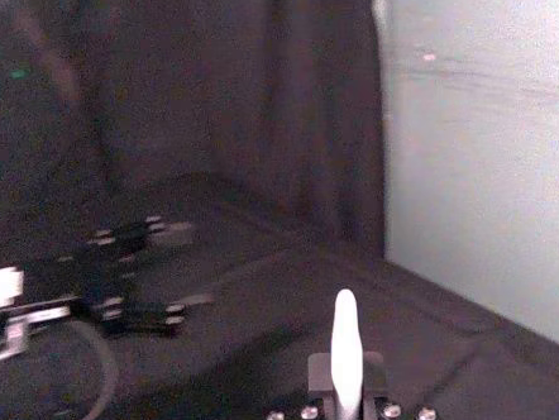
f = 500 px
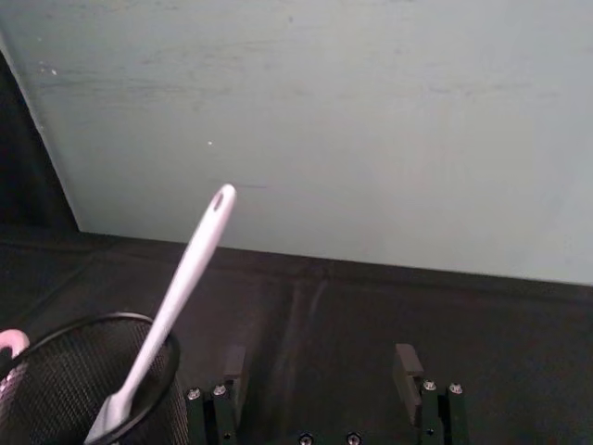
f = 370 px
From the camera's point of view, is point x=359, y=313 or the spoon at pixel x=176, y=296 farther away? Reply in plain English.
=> Looks like point x=359, y=313.
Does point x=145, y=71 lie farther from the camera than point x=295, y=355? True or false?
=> True.
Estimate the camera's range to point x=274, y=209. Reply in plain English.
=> About 78.2 cm from the camera.
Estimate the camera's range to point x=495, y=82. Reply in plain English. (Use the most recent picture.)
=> I'd estimate 57.4 cm.
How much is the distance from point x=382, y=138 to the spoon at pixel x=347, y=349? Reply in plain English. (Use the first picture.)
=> Roughly 78.4 cm.
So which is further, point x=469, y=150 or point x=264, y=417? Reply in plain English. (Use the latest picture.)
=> Farther: point x=469, y=150
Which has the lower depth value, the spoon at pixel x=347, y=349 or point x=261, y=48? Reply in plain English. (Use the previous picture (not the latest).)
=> I'd say the spoon at pixel x=347, y=349.
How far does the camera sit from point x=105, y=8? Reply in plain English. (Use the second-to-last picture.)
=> The camera is 74.2 cm from point x=105, y=8.
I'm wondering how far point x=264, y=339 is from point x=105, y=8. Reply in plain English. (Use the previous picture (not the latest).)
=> About 55.5 cm.
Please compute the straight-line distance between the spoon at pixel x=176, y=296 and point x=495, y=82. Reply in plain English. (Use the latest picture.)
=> Approximately 60.7 cm.
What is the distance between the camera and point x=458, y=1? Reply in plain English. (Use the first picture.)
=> It's about 72.1 cm away.
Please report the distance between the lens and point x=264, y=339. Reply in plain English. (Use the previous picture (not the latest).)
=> Roughly 48.2 cm.
